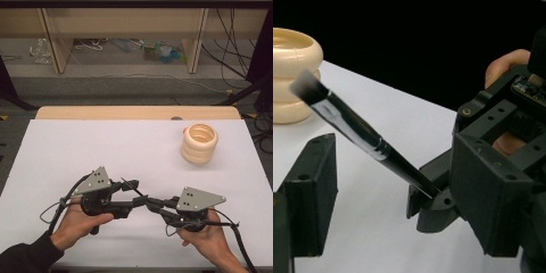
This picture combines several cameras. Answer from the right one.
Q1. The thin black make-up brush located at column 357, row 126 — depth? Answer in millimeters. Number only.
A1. 70

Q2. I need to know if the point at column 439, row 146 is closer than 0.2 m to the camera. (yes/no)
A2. no

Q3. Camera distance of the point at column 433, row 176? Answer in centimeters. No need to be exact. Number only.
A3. 14

